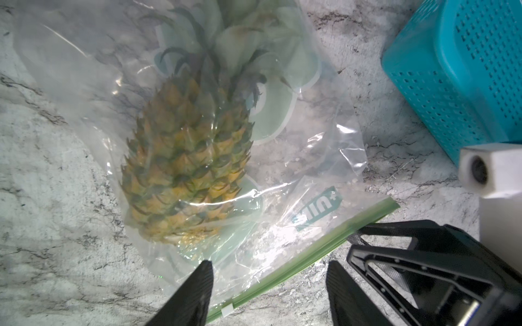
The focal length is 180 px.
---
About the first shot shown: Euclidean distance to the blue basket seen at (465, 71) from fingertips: 0.197 meters
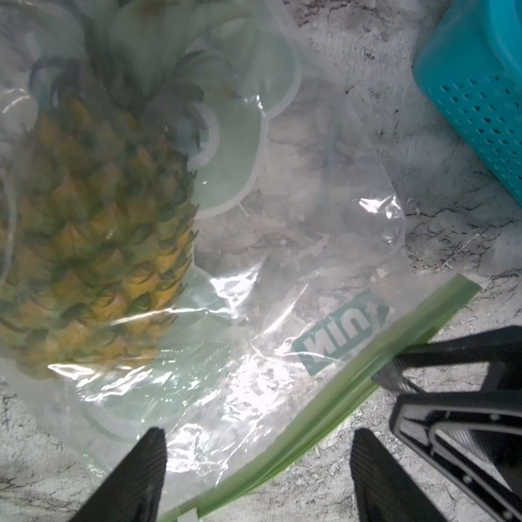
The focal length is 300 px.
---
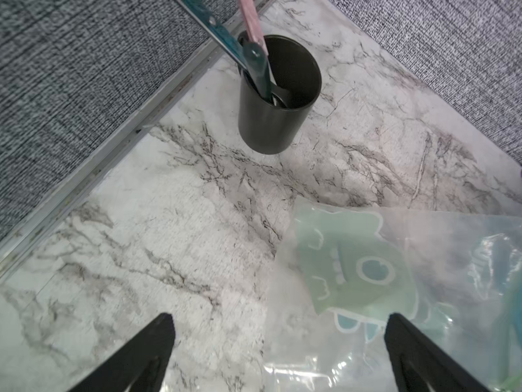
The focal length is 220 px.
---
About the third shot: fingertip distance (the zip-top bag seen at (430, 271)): 0.318 meters
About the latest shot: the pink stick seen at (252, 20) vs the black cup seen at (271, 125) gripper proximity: the black cup
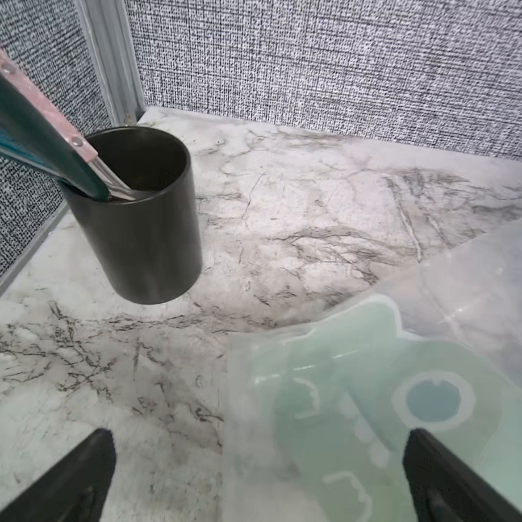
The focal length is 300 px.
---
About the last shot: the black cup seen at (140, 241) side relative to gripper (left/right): left
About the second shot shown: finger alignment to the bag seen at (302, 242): 0.039 meters to the right; 0.001 meters up
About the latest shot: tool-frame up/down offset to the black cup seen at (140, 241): 0.019 meters up
